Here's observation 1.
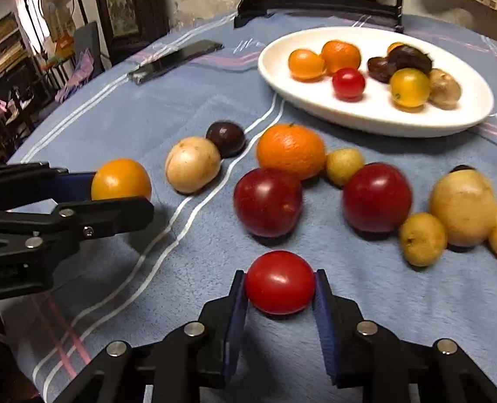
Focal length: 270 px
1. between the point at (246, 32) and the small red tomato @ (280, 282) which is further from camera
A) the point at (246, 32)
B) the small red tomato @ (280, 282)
A
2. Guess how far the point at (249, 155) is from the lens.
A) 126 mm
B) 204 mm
B
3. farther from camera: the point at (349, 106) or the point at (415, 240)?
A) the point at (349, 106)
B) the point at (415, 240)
A
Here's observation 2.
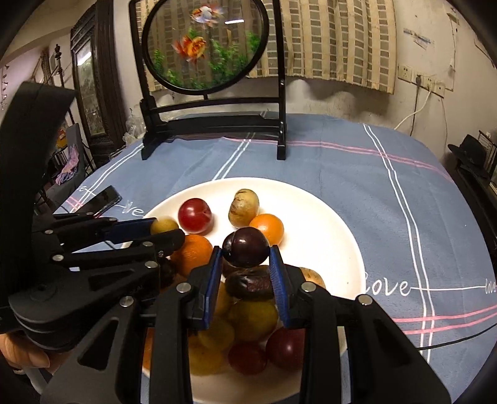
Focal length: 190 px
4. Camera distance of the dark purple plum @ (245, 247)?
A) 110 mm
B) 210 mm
A
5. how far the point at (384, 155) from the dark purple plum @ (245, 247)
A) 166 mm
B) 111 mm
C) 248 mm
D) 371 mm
D
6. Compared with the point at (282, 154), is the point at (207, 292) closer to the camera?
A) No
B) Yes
B
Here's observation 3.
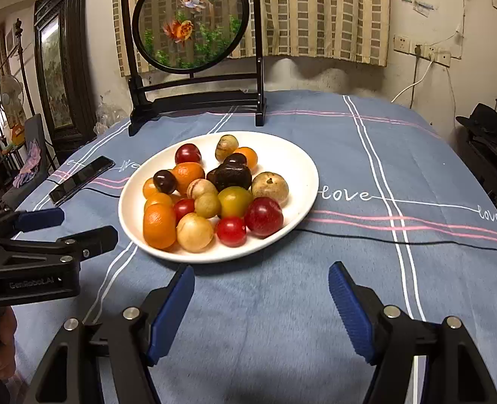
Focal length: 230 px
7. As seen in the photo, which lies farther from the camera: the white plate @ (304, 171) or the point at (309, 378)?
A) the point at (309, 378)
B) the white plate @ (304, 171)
B
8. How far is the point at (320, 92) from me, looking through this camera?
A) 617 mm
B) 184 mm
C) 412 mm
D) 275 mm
A
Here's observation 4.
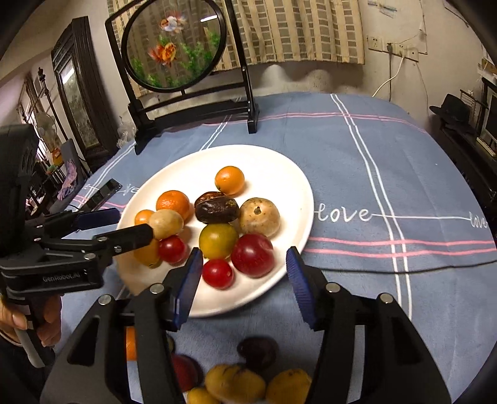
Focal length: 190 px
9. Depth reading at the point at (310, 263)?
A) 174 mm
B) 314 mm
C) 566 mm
A
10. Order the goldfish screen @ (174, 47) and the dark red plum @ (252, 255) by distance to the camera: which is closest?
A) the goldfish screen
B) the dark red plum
B
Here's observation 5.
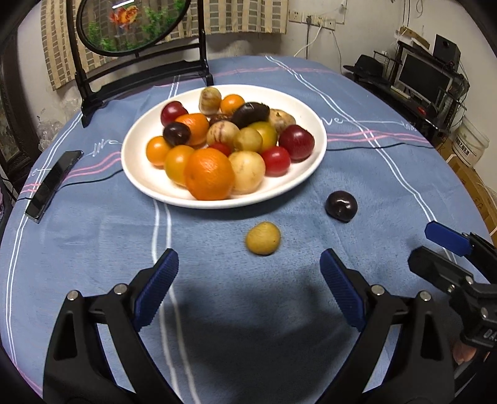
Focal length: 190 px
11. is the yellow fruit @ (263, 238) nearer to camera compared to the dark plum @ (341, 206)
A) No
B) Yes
B
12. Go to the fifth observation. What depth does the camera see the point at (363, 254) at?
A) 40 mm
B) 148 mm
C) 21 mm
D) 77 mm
B
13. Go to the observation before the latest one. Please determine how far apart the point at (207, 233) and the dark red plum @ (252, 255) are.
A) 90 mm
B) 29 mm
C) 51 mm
C
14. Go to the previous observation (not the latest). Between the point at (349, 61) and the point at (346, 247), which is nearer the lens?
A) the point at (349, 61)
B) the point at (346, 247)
B
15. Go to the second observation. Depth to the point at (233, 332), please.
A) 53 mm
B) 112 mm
B
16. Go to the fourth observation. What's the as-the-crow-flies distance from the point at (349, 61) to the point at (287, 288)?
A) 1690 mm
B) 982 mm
B
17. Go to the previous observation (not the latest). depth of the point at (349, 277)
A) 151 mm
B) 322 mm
A
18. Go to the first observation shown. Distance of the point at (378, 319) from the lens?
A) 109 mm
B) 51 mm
A
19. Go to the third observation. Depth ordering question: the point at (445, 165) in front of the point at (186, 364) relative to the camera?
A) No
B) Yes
A
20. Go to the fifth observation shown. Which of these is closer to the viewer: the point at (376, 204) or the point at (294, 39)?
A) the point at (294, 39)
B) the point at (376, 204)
B
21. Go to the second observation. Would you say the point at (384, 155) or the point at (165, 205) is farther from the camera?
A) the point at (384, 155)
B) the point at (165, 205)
A
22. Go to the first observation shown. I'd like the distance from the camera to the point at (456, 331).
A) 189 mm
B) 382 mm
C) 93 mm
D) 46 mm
C
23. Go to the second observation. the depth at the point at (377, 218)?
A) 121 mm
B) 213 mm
B
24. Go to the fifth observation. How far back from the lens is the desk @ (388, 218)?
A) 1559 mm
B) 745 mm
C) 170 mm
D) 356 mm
C
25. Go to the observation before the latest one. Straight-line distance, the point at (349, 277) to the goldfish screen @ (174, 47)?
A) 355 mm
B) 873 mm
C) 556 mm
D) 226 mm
C
